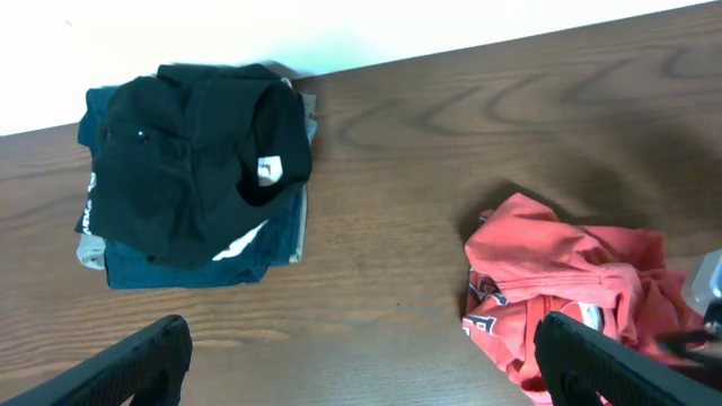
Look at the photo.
- farther target (the point at [181, 147], the point at [703, 118]): the point at [703, 118]
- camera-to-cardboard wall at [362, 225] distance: no cardboard wall visible
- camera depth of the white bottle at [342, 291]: no white bottle in this image
